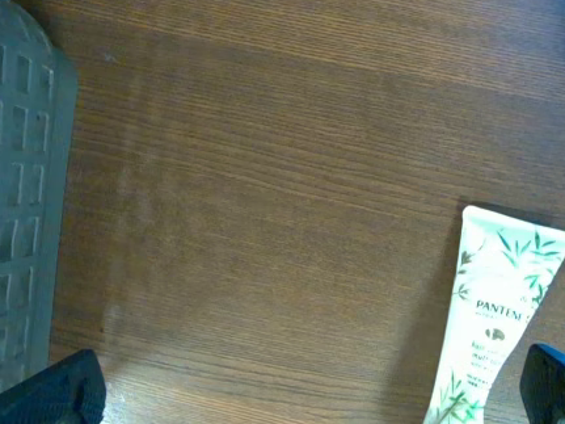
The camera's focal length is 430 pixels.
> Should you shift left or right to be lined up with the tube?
right
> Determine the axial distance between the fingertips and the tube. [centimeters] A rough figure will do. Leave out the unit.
19
